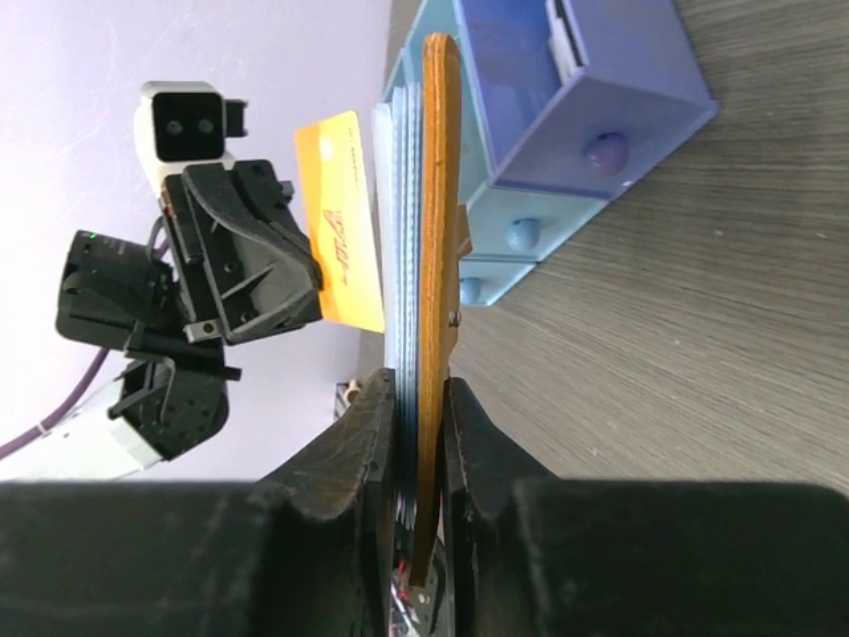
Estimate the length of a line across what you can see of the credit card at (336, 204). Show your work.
Real size ~ 8.5 cm
Edge pixels: (325, 120), (354, 326)
Apparent size = sqrt((354 - 325)**2 + (326 - 120)**2) = 208 px
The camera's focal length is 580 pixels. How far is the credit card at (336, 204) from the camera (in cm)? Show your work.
Depth = focal length * real size / apparent size = 580 * 8.5 / 208 = 23.7 cm
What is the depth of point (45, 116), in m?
0.62
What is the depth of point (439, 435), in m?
0.11
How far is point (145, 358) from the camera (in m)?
0.39
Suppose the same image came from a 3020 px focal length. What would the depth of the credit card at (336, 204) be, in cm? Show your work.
Depth = focal length * real size / apparent size = 3020 * 8.5 / 208 = 123.4 cm
